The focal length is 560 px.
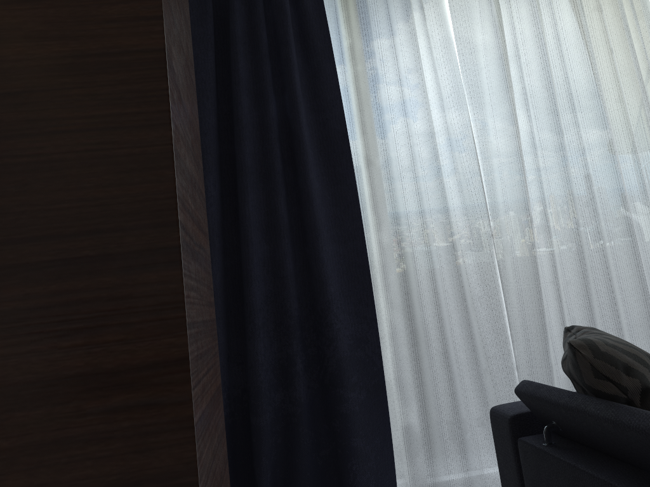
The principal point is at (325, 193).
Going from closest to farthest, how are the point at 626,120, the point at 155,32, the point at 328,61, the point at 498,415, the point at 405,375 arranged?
the point at 155,32 < the point at 498,415 < the point at 405,375 < the point at 328,61 < the point at 626,120

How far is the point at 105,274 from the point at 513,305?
2.17 m

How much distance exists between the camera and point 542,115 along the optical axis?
2732 millimetres

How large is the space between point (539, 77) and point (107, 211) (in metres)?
2.49

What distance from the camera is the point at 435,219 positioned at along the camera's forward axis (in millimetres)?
2569

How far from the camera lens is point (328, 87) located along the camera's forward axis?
255cm

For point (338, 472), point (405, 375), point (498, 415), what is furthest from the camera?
point (405, 375)

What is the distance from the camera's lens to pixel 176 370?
0.70 m

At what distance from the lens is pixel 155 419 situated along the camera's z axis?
26.9 inches

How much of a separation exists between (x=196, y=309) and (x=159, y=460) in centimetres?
21

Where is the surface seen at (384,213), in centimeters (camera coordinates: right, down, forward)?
(27, 9, 253)

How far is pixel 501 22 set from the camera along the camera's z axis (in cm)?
274

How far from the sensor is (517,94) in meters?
2.75

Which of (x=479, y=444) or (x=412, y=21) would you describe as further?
(x=412, y=21)

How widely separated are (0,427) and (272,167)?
5.94 ft

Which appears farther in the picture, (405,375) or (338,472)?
(405,375)

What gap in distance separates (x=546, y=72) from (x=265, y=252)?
161cm

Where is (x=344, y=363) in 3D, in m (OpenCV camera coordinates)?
(0.08, 0.70, 2.29)

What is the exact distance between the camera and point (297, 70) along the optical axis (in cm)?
253

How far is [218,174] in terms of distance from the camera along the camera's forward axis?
94.7 inches

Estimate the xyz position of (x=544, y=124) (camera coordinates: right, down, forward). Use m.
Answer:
(1.07, -0.34, 2.72)

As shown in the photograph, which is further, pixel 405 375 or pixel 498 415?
pixel 405 375

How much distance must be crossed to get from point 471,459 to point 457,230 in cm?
97
